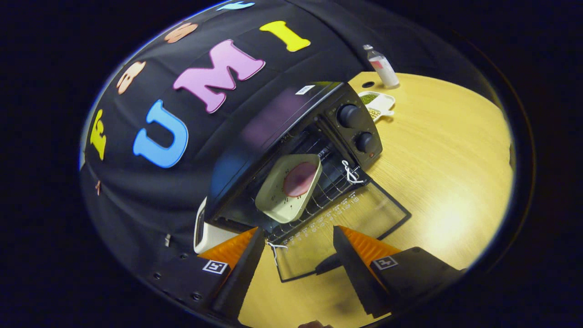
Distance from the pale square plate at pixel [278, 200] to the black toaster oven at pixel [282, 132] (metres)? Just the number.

0.158

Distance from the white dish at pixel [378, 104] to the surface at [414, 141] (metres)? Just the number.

0.178

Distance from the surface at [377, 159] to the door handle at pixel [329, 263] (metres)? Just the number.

0.263

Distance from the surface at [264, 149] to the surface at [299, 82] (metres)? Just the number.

0.629

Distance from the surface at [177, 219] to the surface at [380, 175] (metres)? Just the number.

0.983

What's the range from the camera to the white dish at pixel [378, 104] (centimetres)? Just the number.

33.9

